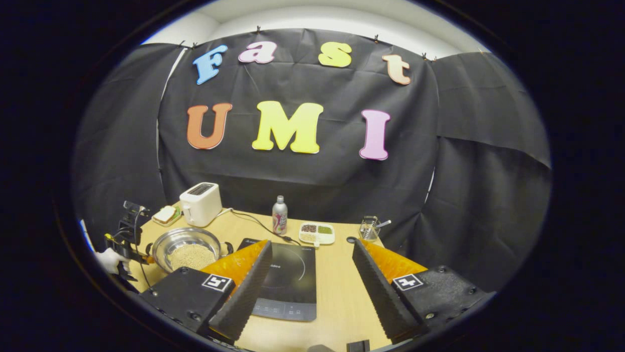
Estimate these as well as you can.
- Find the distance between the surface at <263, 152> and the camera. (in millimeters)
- 861 millimeters or so.
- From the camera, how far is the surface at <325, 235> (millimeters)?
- The depth is 688 millimeters.
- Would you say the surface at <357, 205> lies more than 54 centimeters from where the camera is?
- Yep
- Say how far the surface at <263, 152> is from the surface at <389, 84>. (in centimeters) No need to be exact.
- Around 91 centimeters.
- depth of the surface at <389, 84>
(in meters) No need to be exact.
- That's 0.78 meters.
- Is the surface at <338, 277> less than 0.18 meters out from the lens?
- Nope
